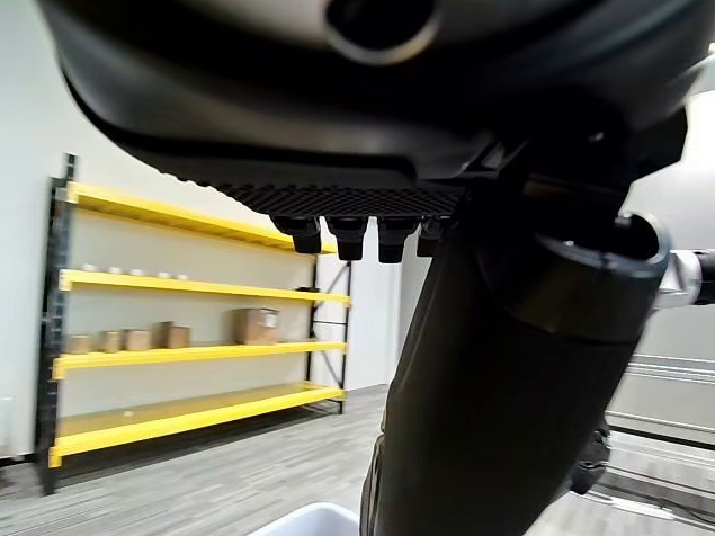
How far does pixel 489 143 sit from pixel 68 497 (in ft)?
5.497

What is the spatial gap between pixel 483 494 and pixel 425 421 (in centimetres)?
1.7

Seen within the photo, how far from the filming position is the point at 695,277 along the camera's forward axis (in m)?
0.331

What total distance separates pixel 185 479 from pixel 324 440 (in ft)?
1.994

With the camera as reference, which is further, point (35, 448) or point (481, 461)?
point (35, 448)

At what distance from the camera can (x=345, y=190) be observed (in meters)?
0.074

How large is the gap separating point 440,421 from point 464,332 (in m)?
0.018

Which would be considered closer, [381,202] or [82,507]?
[381,202]

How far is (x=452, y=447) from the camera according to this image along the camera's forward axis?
61 millimetres

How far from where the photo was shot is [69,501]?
112.8 centimetres

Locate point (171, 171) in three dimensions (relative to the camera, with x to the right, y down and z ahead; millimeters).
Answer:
(-34, -18, 65)

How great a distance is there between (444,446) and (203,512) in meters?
1.406

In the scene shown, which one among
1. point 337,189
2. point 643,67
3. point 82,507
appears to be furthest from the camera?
point 82,507

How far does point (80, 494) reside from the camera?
46.02 inches

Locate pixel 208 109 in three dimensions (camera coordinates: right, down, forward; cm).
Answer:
(-2.2, -2.4, 5.4)

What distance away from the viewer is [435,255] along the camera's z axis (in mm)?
66

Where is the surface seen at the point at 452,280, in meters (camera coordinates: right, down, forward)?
(0.017, 0.002, 0.061)

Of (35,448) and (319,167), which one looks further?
(35,448)

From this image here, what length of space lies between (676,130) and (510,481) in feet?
0.215

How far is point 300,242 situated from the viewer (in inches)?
5.59

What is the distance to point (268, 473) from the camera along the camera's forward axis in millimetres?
1351

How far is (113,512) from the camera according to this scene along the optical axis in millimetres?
1093

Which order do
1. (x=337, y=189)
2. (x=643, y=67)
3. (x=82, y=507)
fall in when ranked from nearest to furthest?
(x=643, y=67)
(x=337, y=189)
(x=82, y=507)
